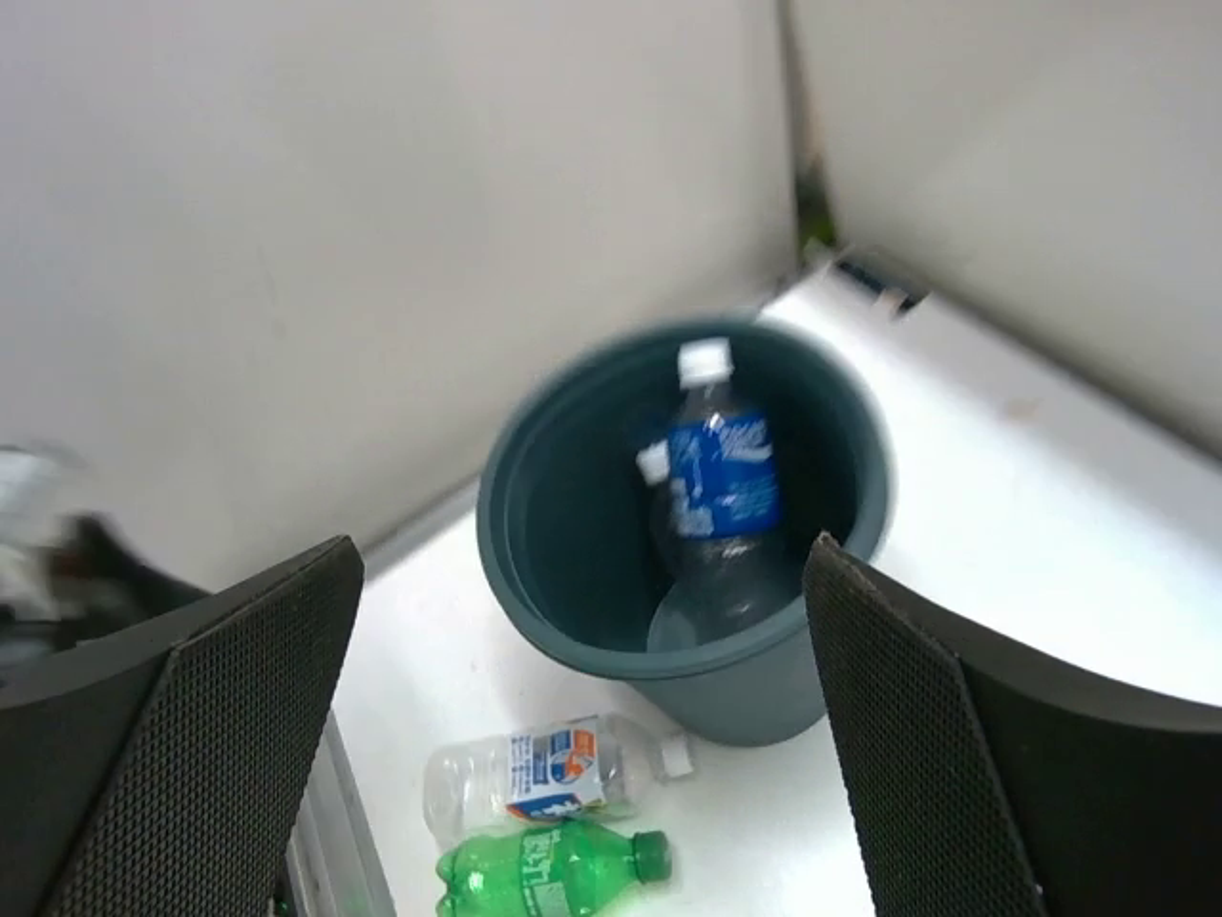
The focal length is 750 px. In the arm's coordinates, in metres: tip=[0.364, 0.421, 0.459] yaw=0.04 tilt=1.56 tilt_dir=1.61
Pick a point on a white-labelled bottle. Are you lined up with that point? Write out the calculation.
White-labelled bottle: pixel (596, 765)
Spot straight below the gripper: (818, 901)
Error right in the picture: about -0.132 m
Error up in the picture: about 0.080 m
Picture right, in the arm's axes = (cos(yaw), sin(yaw)) = (cos(0.04), sin(0.04)) = (0.999, 0.040)
Picture up, in the arm's axes = (-sin(yaw), cos(yaw)) = (-0.040, 0.999)
Move = error right * picture right + error up * picture up = -0.132 * (0.999, 0.040) + 0.080 * (-0.040, 0.999) = (-0.135, 0.075) m
Target = tip + move = (0.364, 0.421) + (-0.135, 0.075) = (0.229, 0.496) m
Distance to move = sqrt((-0.135)^2 + 0.075^2) = 0.154 m
Lined up (within 0.02 m)? 0.154 >= 0.02, so no
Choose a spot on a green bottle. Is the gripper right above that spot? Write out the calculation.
Green bottle: pixel (562, 870)
Spot straight below the gripper: (818, 901)
Error right in the picture: about -0.156 m
Error up in the picture: about 0.016 m
Picture right, in the arm's axes = (cos(yaw), sin(yaw)) = (cos(0.04), sin(0.04)) = (0.999, 0.040)
Picture up, in the arm's axes = (-sin(yaw), cos(yaw)) = (-0.040, 0.999)
Move = error right * picture right + error up * picture up = -0.156 * (0.999, 0.040) + 0.016 * (-0.040, 0.999) = (-0.156, 0.010) m
Target = tip + move = (0.364, 0.421) + (-0.156, 0.010) = (0.208, 0.431) m
Distance to move = sqrt((-0.156)^2 + 0.010^2) = 0.156 m
Lined up (within 0.02 m)? 0.156 >= 0.02, so no
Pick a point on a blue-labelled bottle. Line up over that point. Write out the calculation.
Blue-labelled bottle: pixel (736, 577)
Spot straight below the gripper: (818, 901)
Error right in the picture: about -0.007 m
Error up in the picture: about 0.148 m
Picture right, in the arm's axes = (cos(yaw), sin(yaw)) = (cos(0.04), sin(0.04)) = (0.999, 0.040)
Picture up, in the arm's axes = (-sin(yaw), cos(yaw)) = (-0.040, 0.999)
Move = error right * picture right + error up * picture up = -0.007 * (0.999, 0.040) + 0.148 * (-0.040, 0.999) = (-0.013, 0.148) m
Target = tip + move = (0.364, 0.421) + (-0.013, 0.148) = (0.351, 0.569) m
Distance to move = sqrt((-0.013)^2 + 0.148^2) = 0.149 m
Already lined up (within 0.02 m)? 0.149 >= 0.02, so no
